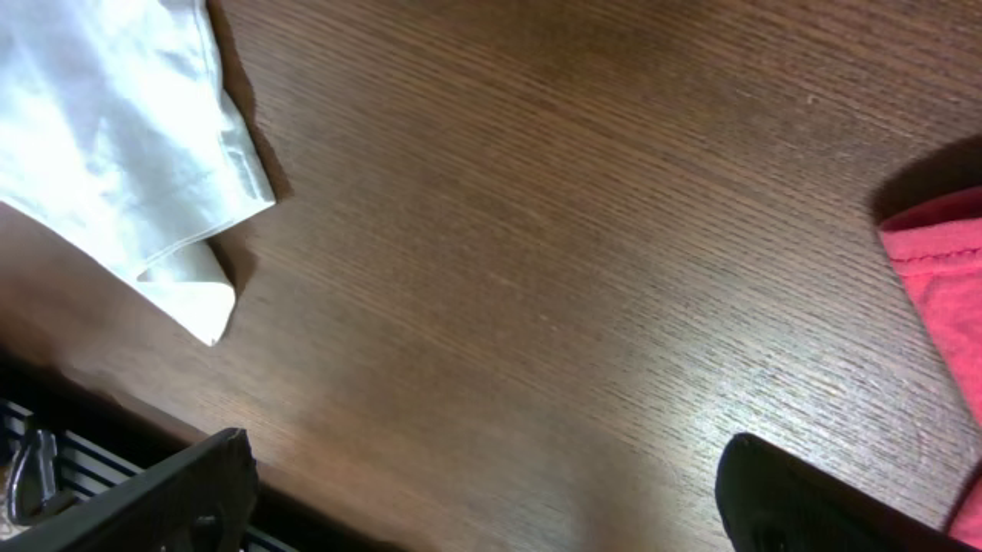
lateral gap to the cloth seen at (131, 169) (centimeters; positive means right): -16
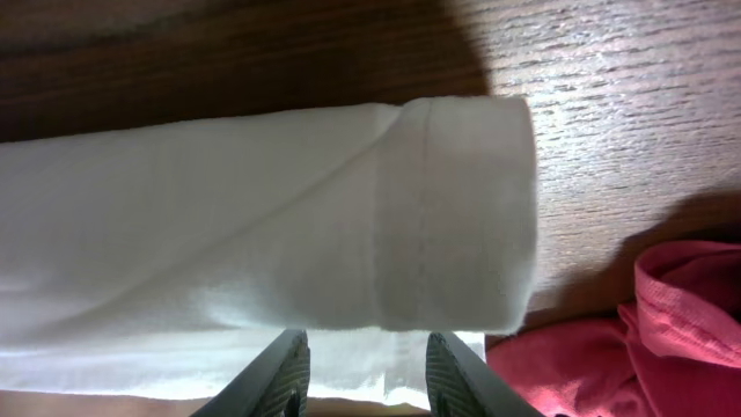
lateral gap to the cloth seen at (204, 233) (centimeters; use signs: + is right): -3
